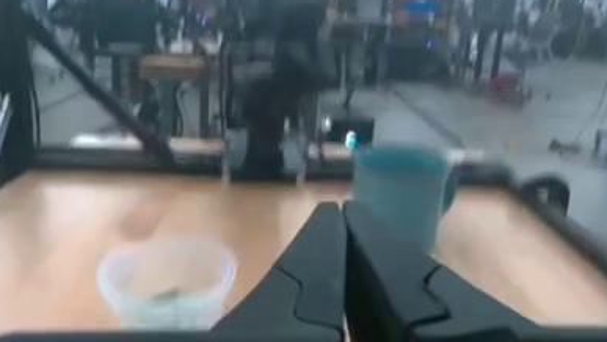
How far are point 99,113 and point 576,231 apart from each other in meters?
0.69

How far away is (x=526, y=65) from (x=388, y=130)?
150.3 cm

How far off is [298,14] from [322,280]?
0.54 meters

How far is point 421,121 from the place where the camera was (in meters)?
4.17

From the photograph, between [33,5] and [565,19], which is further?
[565,19]

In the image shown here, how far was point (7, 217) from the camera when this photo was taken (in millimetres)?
588

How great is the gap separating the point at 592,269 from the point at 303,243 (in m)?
0.56

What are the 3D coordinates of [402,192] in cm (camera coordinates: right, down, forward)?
(10.1, 2.1, 52.9)

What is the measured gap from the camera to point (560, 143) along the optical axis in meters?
3.93

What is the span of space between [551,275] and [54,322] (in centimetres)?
47.3

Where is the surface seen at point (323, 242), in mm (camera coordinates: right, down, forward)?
(3, 11, 83)

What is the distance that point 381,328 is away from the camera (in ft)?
0.25

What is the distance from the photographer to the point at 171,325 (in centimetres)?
36.5

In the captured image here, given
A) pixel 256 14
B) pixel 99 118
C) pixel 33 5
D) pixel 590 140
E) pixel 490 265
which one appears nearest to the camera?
pixel 490 265

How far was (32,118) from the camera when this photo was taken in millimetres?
727

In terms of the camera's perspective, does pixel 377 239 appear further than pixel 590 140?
No

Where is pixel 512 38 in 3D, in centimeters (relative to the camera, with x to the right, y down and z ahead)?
(178.6, -113.7, 434.1)

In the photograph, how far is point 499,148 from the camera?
3.70 meters

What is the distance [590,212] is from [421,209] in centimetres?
289.4

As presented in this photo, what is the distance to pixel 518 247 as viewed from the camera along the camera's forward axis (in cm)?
58.8

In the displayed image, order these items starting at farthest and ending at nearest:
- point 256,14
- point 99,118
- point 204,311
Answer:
point 99,118
point 256,14
point 204,311

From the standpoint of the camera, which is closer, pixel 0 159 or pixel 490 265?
pixel 490 265

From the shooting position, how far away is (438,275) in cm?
7.3
